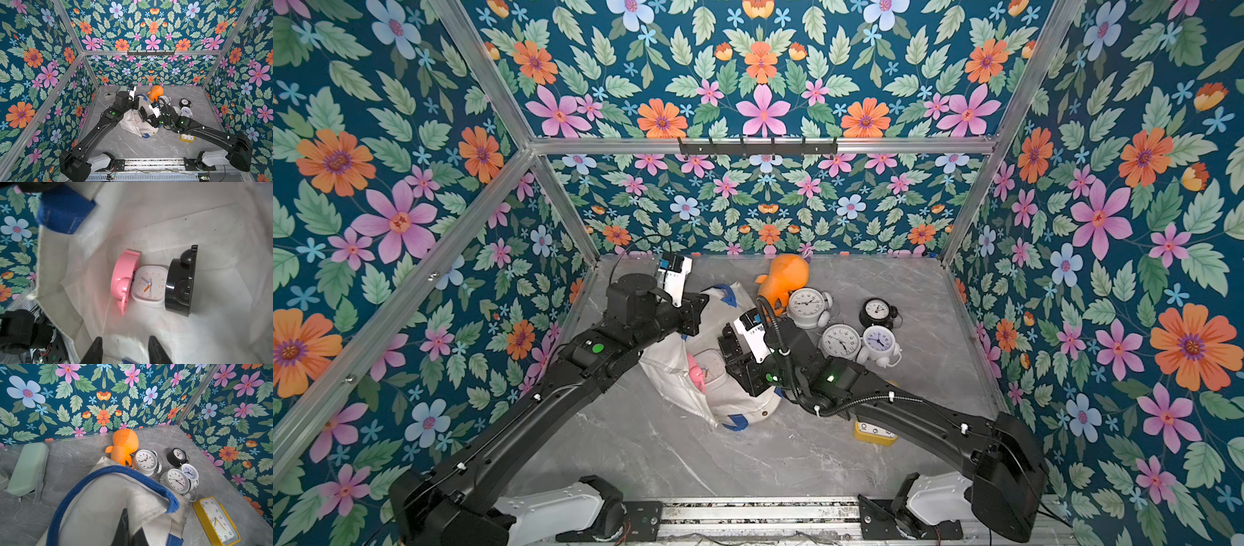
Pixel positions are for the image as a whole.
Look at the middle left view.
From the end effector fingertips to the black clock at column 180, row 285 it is 14 centimeters.
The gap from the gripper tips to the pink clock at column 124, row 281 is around 15 centimeters.
